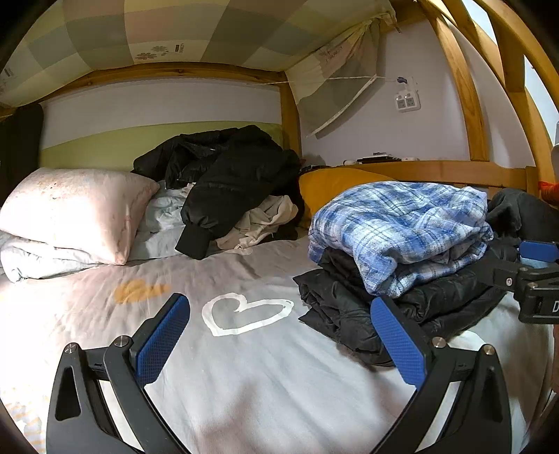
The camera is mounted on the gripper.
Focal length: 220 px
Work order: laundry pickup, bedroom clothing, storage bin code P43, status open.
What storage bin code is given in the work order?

The storage bin code is P43.

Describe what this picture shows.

A gripper's blue-padded fingers reach over a bed with a pale sheet, a pillow, and piles of dark and plaid clothing, with wooden beams around it.

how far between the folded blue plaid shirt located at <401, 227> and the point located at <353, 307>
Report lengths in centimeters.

8.5 centimeters.

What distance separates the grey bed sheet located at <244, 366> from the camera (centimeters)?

18.9 centimeters.

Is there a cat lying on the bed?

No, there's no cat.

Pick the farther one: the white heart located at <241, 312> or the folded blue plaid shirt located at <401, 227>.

The white heart.

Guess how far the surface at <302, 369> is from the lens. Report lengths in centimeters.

17.9 centimeters.

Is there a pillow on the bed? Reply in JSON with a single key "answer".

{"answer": "yes"}

